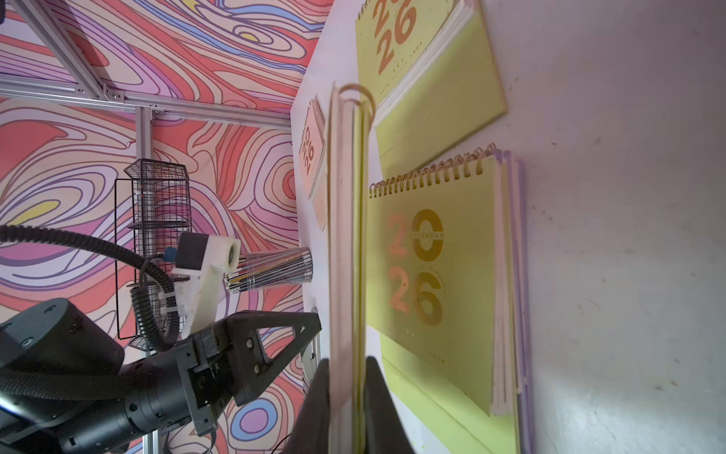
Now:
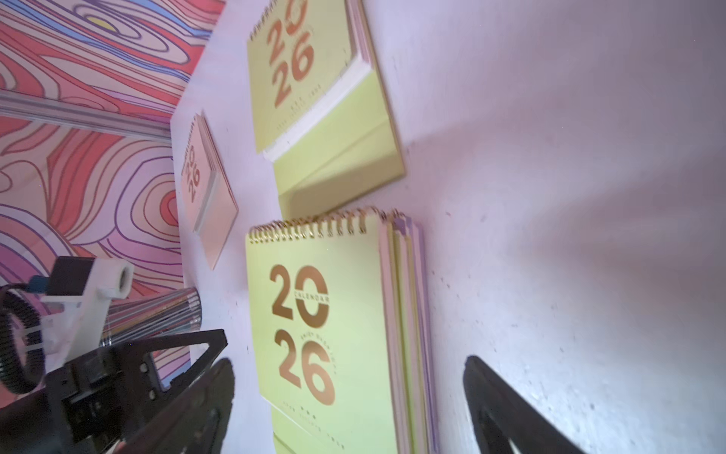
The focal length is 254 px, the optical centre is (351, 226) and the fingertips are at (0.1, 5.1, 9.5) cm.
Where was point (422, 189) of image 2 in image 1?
[524, 123]
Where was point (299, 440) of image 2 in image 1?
[403, 360]
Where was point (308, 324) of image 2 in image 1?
[422, 259]
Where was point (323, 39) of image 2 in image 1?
out of view
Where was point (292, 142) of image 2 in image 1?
[394, 103]
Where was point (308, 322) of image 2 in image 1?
[422, 257]
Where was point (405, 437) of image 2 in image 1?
[503, 348]
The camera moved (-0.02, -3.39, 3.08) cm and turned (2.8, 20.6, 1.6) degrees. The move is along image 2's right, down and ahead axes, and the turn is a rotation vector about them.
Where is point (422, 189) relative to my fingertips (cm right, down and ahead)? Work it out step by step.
Match in image 1: (524, 123)
Lens distortion: small, but non-square pixels can throw off triangulation
Depth by eye ≈ 16.9 cm
Right of the camera ≈ 4.7 cm
Down from the camera ≈ -2.3 cm
From the fingertips = (right, down, depth) - fingertips = (4.7, -2.3, 16.9) - (0.1, 5.1, 9.5) = (4.6, -7.4, 7.4) cm
Between the fingers? no
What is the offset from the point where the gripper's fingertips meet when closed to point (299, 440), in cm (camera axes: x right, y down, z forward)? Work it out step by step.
Match in image 1: (403, 360)
Lens distortion: small
Corrected for the turn = (403, 360) rotated by (-2.8, -20.6, -1.6) degrees = (315, 375)
Disparity in y = 375 - 440 = -65 px
Pixels from centre = 375 - 226 = 149 px
Depth = (focal length × move down - pixels from centre × move ahead) / disparity = (254 × (-3.39) - 149 × 3.08) / (-65) = (-861.06 - 458.92) / (-65) = -1319.98 / (-65) = 20.3 cm
Right of the camera ≈ -4.2 cm
Down from the camera ≈ 15.9 cm
From the fingertips = (right, down, depth) - fingertips = (-4.2, 15.9, 20.3) - (0.1, 5.1, 9.5) = (-4.3, 10.8, 10.8) cm
Between the fingers? no
